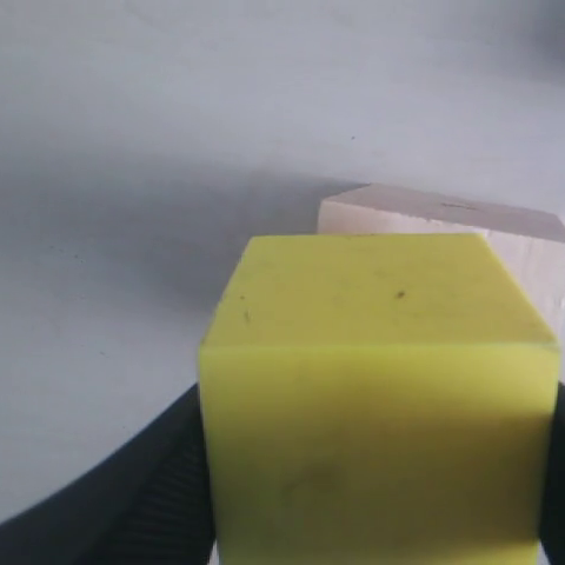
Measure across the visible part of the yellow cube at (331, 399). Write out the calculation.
Real size ≈ 5.5 cm
Endpoints: (201, 399), (554, 399)
Apparent size = 554 - 201 = 353 px
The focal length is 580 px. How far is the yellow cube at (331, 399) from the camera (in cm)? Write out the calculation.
Distance = focal length * real size / apparent size = 580 * 5.5 / 353 = 9.0 cm
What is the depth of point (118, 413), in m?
0.317
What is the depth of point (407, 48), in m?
0.247
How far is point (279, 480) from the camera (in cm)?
9.4
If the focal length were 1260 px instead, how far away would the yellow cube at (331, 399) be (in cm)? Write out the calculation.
Distance = focal length * real size / apparent size = 1260 * 5.5 / 353 = 19.6 cm
